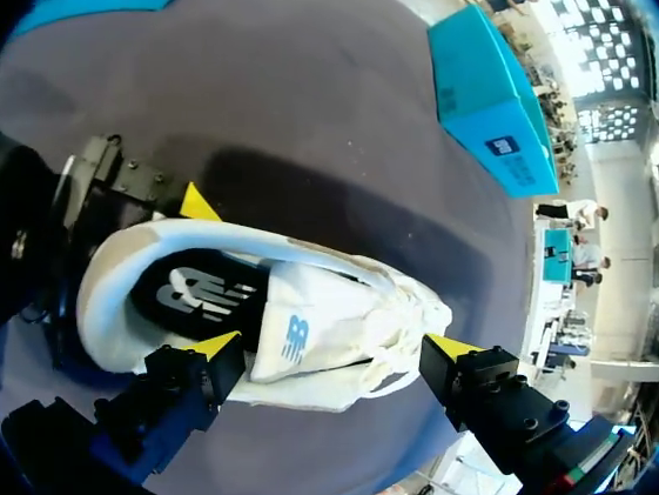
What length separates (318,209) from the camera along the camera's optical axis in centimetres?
21.7

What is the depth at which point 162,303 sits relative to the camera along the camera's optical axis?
0.120 metres

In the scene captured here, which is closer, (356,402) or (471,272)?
(356,402)

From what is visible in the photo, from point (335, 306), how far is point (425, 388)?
11.50 inches

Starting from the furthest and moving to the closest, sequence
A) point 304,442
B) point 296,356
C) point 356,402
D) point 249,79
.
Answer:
point 356,402 > point 304,442 > point 249,79 > point 296,356

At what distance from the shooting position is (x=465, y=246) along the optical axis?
352 millimetres

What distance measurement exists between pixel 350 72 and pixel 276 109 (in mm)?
118

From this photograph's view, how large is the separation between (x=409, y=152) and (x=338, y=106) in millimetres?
109

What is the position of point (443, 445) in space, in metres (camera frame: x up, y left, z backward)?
(-0.434, -0.247, -0.369)

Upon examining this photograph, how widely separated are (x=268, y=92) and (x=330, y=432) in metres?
0.355

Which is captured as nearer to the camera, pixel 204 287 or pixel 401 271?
pixel 204 287

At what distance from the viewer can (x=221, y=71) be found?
0.165m

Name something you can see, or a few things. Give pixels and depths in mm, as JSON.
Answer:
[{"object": "dark insole", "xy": [194, 293], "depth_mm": 130}]

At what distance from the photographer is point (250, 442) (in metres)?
0.175

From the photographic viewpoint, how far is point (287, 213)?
0.202 metres

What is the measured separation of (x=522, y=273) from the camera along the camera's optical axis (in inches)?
21.85

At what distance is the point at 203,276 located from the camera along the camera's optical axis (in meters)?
0.132

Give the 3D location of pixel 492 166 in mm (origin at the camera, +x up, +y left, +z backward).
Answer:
(160, -321, -392)
